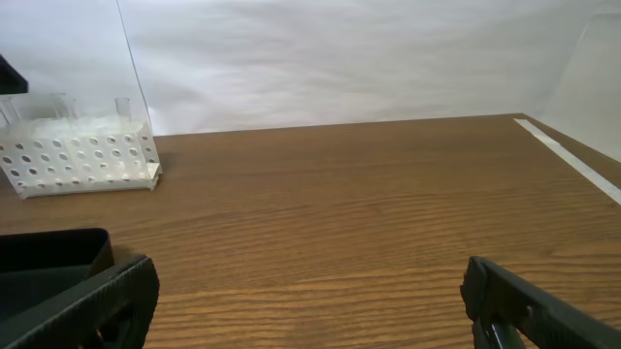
What's the difference between how far the surface at [322, 251] is and how far the surface at [93, 299] is from the camera? Round it. 28 cm
How far away does the surface at [473, 47] sit from the point where this was shot? Round it. 60 cm
At what distance from the camera does the surface at [410, 220] appear? Round it. 39 cm
What is the direct line distance between the surface at [410, 220] and the surface at [82, 52]? Round it. 57 cm
Report the depth value at the surface at [82, 52]. Round it. 52 cm
Depth of the surface at [177, 191] from the viewer? Round it. 45 cm
Could you estimate how far the surface at [316, 106] is from the camera? Round it. 62 cm
Measure the straight-line distance from the surface at [322, 251] to the surface at [93, 299]. Round it. 29 cm
